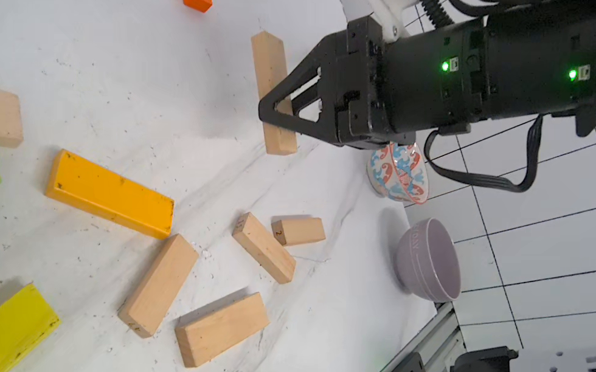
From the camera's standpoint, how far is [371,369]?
0.504 meters

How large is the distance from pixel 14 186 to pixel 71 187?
3.3cm

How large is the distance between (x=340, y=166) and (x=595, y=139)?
1.153 ft

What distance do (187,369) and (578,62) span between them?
291 millimetres

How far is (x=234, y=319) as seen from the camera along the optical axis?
32.7 cm

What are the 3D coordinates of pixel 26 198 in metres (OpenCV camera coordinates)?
(-0.171, 0.007, 0.234)

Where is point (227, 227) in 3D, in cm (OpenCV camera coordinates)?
(-6.7, 3.7, 37.4)

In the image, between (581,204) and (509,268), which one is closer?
(581,204)

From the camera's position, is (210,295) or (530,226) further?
(530,226)

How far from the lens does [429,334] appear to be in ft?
2.166

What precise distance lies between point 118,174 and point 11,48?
103 millimetres

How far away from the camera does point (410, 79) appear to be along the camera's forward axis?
27.5 centimetres

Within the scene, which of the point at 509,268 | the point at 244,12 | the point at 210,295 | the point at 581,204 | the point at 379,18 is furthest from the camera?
the point at 509,268

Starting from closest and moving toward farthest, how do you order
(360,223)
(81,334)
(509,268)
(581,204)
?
(81,334)
(360,223)
(581,204)
(509,268)

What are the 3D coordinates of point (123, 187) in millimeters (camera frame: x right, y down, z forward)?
(-126, 1, 279)

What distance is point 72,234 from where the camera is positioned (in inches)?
9.90

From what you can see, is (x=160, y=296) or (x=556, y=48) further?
(x=160, y=296)

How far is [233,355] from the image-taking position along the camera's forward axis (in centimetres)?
33.3

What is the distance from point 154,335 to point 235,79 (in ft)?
0.899

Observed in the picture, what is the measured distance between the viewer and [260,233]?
0.387 meters

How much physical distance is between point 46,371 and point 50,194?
0.103 meters

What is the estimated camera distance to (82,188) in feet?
0.830

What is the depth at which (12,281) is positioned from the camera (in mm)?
212
